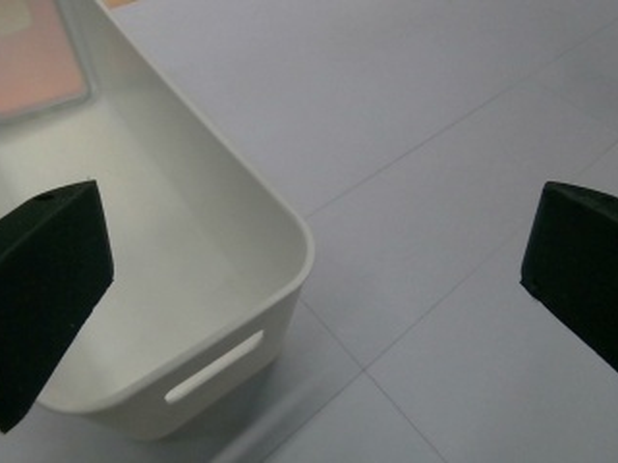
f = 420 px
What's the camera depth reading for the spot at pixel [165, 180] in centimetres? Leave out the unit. 26.7
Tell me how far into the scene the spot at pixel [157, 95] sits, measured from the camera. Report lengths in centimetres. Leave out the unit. 20.8
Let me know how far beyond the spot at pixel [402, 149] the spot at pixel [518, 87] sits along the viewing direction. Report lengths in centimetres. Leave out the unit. 5.9
